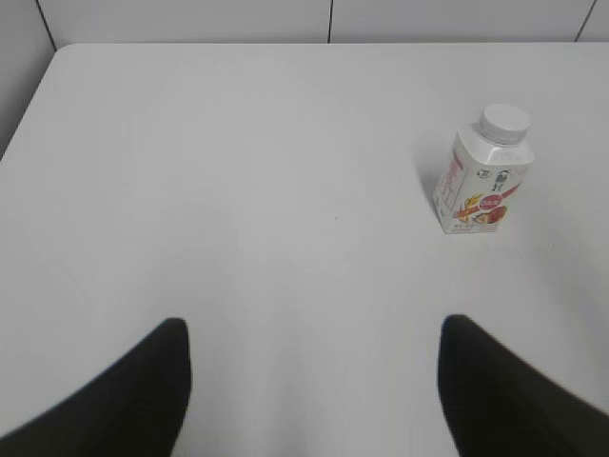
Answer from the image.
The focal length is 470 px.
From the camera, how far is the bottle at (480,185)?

The depth is 41.0 centimetres.

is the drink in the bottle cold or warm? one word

Unknown

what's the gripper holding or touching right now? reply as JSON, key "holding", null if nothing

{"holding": null}

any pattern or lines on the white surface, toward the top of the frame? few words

thin dark straight lines

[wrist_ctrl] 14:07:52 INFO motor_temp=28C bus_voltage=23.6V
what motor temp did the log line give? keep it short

28 C

